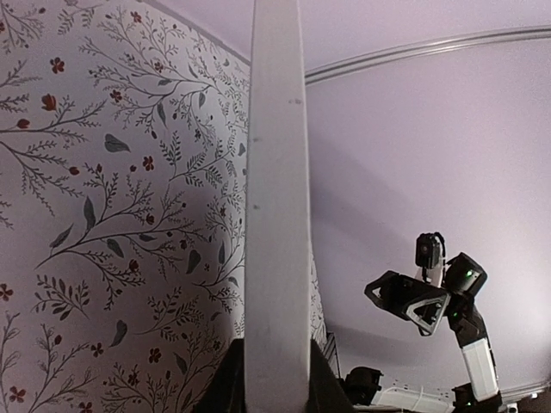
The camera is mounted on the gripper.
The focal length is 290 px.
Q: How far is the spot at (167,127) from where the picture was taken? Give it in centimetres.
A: 32.9 cm
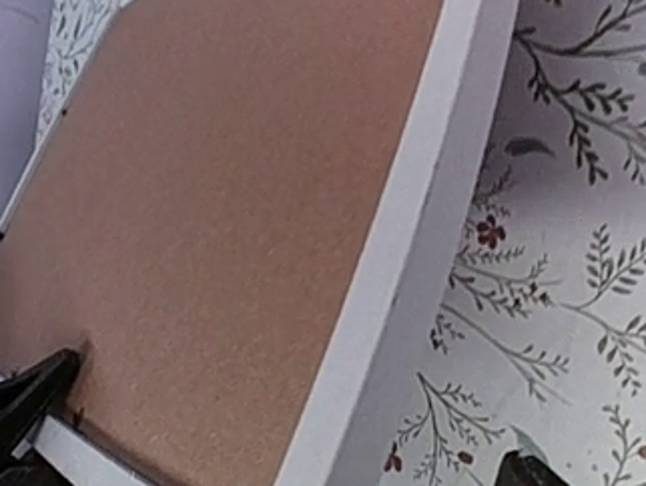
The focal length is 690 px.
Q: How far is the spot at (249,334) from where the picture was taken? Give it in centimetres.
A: 18.7 cm
